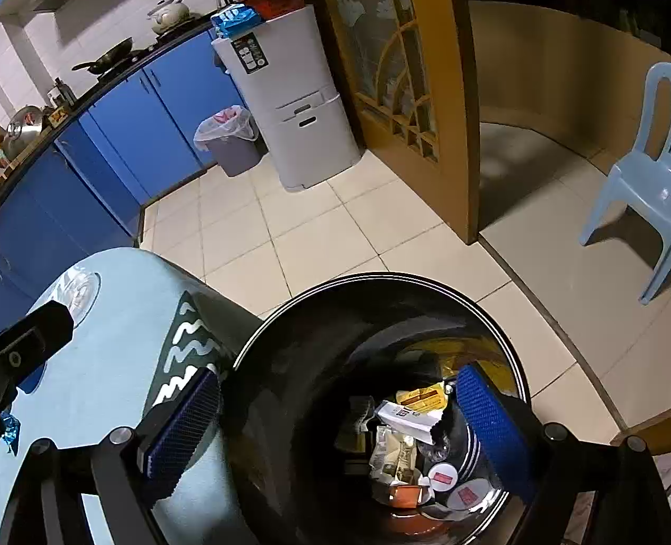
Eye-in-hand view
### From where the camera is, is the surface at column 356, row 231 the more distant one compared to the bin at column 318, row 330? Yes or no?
Yes

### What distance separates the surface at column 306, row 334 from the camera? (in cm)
26.6 cm

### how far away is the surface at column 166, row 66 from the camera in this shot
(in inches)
46.3 in

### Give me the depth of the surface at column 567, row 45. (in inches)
29.3 in

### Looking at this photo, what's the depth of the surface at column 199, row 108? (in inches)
55.3 in

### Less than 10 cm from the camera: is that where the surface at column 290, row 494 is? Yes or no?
No

